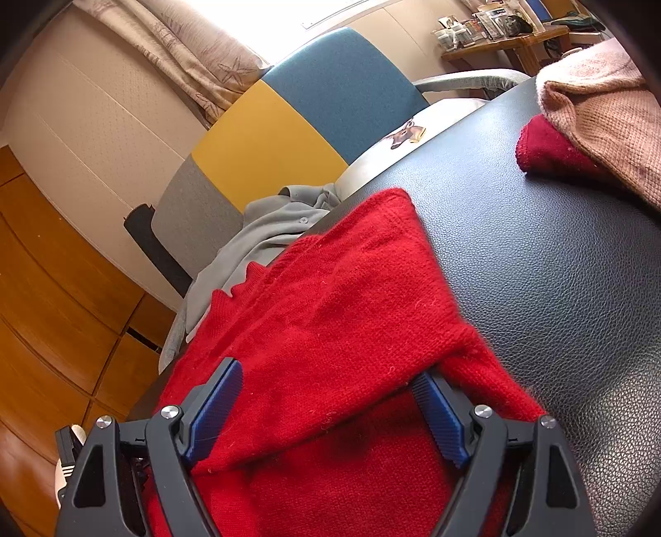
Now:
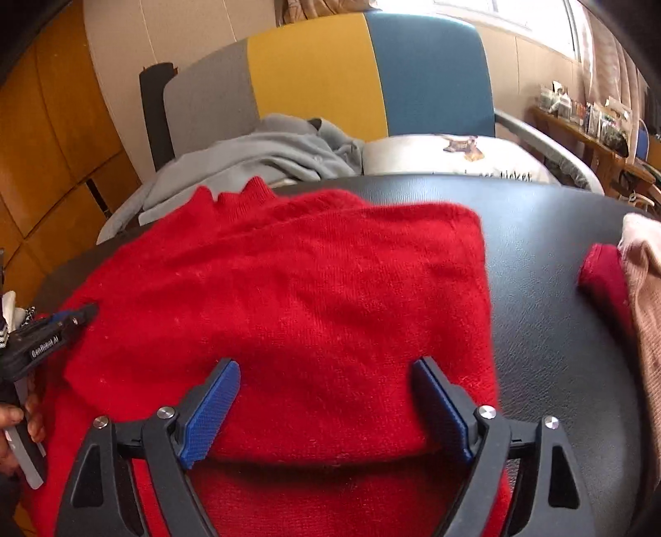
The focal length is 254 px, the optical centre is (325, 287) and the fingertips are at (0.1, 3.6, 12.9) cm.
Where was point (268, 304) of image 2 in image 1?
[275, 340]
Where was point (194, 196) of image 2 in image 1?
[212, 301]
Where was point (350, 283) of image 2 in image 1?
[322, 296]
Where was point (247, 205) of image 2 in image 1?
[251, 286]
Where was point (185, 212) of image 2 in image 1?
[212, 316]
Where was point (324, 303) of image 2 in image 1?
[308, 319]
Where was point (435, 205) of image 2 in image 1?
[364, 204]
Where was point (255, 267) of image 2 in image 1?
[263, 323]
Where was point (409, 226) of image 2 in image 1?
[350, 233]
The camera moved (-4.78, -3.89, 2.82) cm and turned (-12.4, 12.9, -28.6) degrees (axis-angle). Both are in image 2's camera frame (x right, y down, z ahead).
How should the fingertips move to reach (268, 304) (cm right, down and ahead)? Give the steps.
In image 1: (275, 340)
Lens distortion: small
Without the rotation = (275, 340) rotated by (12.4, -12.9, 28.6) degrees = (207, 241)
Parallax in y = 241 − 304 = -63 px
Pixels from centre = 241 − 287 = -46 px
Depth = (focal length × move down − pixels from centre × move ahead) / parallax = (254 × (-3.89) − (-46) × 2.82) / (-63) = (-988.06 − (-129.72)) / (-63) = -858.34 / (-63) = 13.6 cm
Right of the camera = (x − centre x) × depth / focal length = (268 − 325) × 13.6 / 254 = -3.1 cm
Down from the camera = (y − centre y) × depth / focal length = (304 − 287) × 13.6 / 254 = 0.9 cm
From the fingertips = (right, down, depth) − fingertips = (-3.1, 0.9, 13.6) − (0.1, 3.6, 12.9) = (-3.2, -2.7, 0.7) cm
If I closed now, would that point be between the fingertips? no
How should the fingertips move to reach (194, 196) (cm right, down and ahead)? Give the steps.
In image 1: (212, 301)
Lens distortion: too large to triangulate
Depth by eye ≈ 26.3 cm
Right of the camera ≈ -15.9 cm
Down from the camera ≈ -11.0 cm
From the fingertips = (right, down, depth) − fingertips = (-15.9, -11.0, 26.3) − (0.1, 3.6, 12.9) = (-16.0, -14.6, 13.4) cm
If I closed now, would that point be between the fingertips? no
